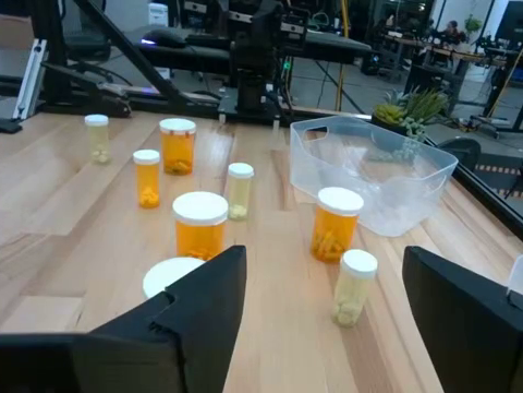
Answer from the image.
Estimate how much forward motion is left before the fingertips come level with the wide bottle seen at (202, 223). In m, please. 0.167m
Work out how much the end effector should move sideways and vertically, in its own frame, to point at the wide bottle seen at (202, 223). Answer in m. 0.089m to the left, 0.065m down
